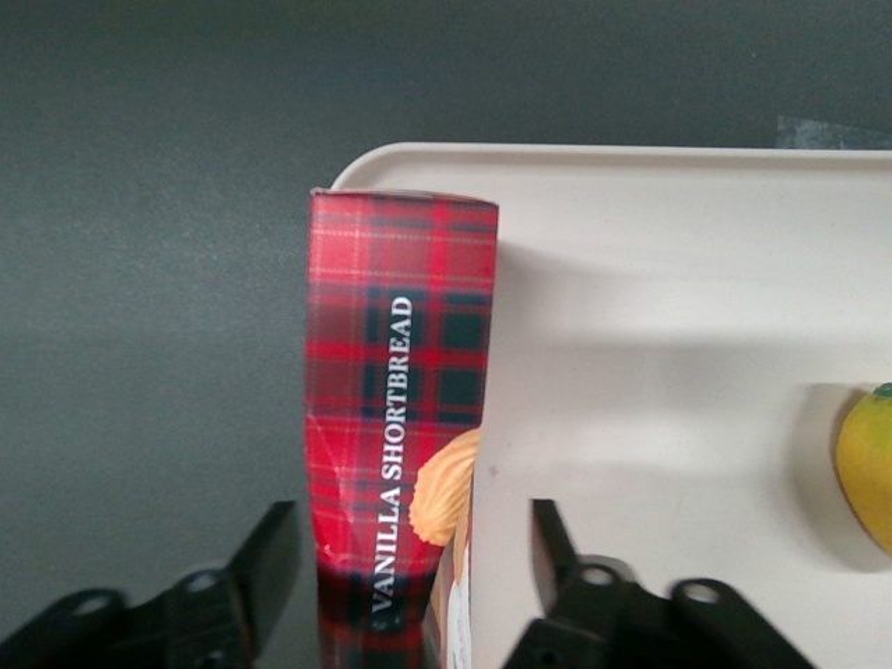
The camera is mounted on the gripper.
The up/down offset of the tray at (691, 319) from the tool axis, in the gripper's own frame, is 51mm up.
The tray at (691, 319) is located 139mm from the end effector's fingertips.
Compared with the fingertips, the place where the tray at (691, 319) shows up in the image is higher.
